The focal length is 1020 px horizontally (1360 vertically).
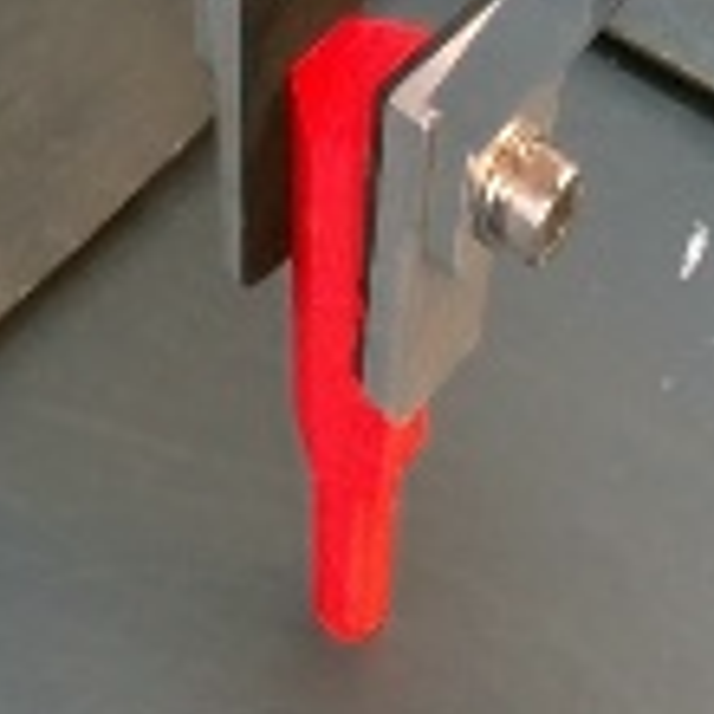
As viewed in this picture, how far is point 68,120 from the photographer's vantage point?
25.2 cm

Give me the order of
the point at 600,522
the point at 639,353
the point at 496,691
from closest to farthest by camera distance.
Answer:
the point at 496,691 → the point at 600,522 → the point at 639,353

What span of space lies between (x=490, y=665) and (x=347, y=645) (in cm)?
2.9

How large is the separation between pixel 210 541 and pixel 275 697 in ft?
0.105

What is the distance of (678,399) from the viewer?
24.6cm

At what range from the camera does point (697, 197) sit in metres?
0.284

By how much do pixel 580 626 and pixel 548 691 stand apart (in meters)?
0.014

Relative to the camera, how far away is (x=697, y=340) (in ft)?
0.839

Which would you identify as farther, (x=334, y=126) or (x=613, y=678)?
(x=613, y=678)

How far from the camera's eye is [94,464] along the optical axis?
0.226 m

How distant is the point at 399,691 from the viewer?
20.1 cm

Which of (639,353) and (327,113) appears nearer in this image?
(327,113)

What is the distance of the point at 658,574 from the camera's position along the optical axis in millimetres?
219

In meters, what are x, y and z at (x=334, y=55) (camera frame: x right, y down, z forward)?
(-0.003, -0.032, 0.149)

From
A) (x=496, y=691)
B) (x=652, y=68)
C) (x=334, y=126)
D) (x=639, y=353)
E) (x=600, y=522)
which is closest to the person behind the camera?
(x=334, y=126)

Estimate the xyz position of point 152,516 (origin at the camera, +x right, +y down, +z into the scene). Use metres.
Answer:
(-0.045, 0.026, 0.219)

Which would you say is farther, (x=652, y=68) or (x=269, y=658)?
(x=652, y=68)

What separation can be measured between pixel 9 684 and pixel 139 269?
0.092m

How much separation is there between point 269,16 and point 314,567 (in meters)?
0.085

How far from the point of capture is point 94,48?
25.8 centimetres

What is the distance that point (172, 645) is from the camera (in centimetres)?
20.3

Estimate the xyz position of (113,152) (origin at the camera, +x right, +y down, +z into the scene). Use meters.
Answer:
(-0.062, -0.039, 0.260)

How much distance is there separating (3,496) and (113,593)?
0.033 m
